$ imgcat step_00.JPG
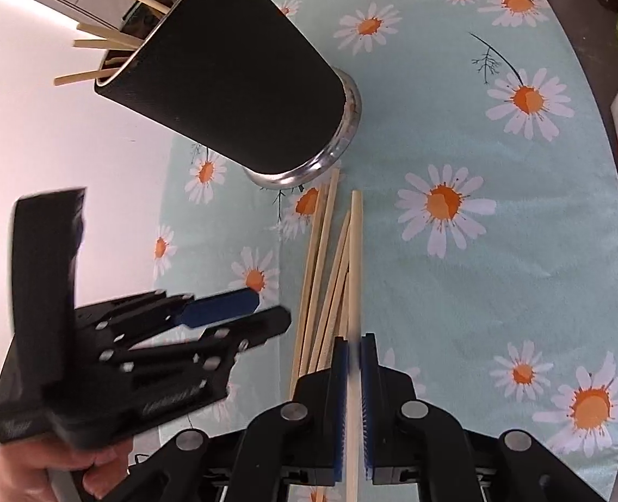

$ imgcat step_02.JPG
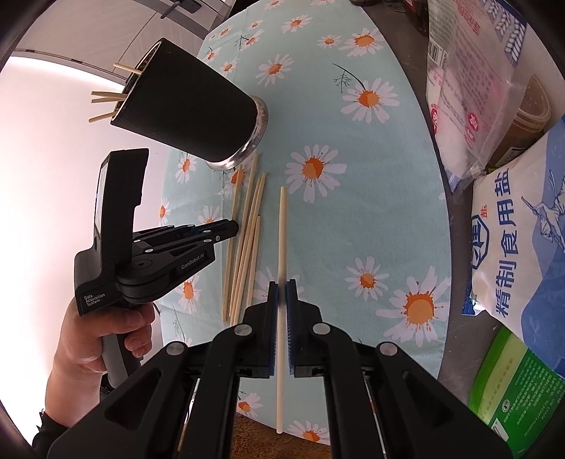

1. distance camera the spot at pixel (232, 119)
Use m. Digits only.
0.212
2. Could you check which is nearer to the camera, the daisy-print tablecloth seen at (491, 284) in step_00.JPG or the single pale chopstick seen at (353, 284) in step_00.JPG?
single pale chopstick
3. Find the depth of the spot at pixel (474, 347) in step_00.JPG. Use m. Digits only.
0.172
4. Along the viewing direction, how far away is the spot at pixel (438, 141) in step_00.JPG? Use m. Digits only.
0.203
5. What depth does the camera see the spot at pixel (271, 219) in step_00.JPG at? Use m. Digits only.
0.265
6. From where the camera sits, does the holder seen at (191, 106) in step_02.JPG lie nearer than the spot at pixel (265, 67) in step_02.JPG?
Yes.
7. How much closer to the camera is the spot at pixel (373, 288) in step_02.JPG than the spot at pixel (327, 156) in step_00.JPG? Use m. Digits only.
0.076
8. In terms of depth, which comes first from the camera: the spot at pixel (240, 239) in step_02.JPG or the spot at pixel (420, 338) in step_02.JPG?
spot at pixel (420, 338) in step_02.JPG
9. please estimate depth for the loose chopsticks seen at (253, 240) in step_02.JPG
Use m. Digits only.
0.234
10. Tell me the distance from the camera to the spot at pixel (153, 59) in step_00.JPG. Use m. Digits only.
0.126
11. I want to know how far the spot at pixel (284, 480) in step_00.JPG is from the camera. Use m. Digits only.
0.060
